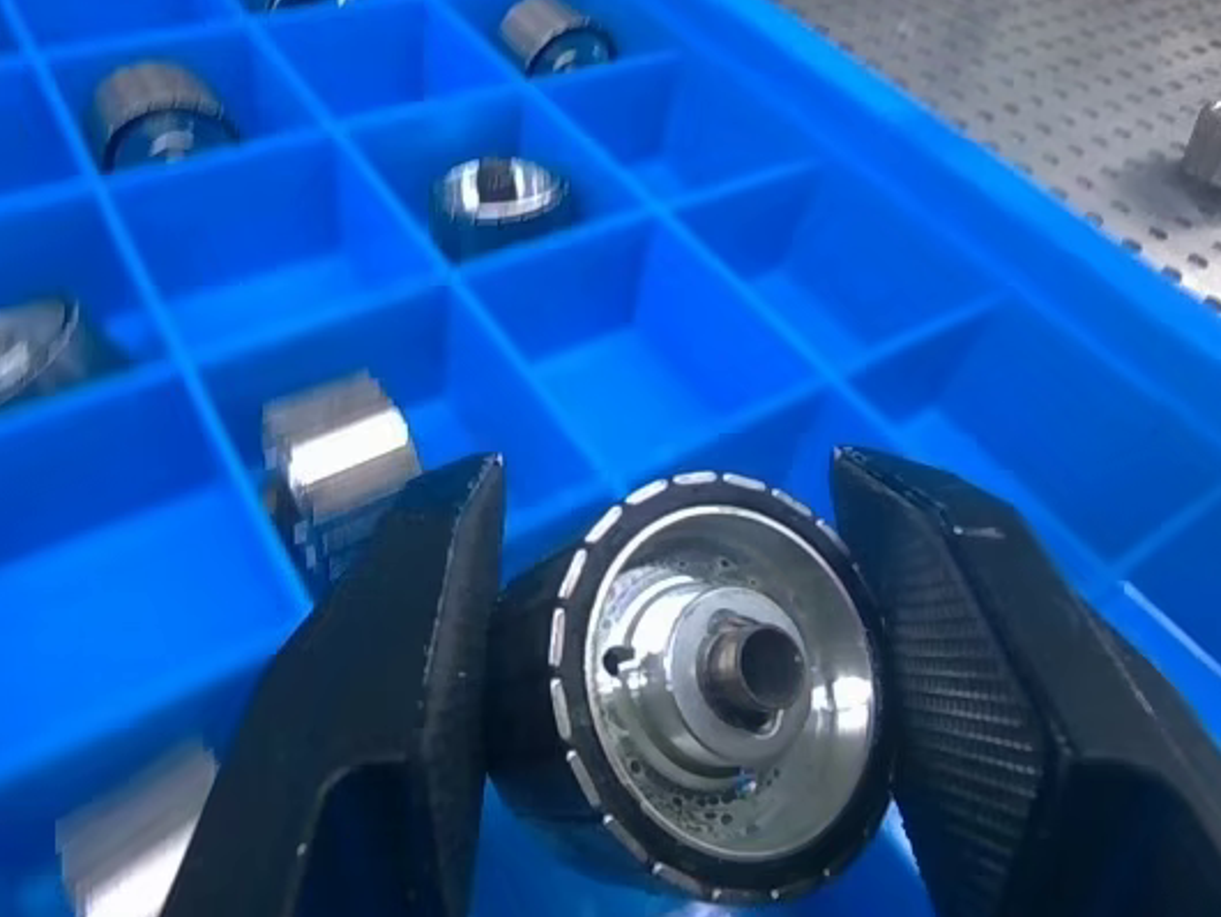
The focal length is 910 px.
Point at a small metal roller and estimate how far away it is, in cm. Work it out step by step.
Pixel: (554, 38)
Edge pixels: (504, 41), (597, 23)
Span in the image = √((597 − 504)² + (41 − 23)²) = 95 px
True span ≈ 2.7 cm
Distance from the camera = focal length × true span / span in the image = 910 × 2.7 / 95 = 25.9 cm
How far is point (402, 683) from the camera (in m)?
0.061
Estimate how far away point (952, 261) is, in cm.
19.7
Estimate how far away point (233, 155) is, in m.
0.196
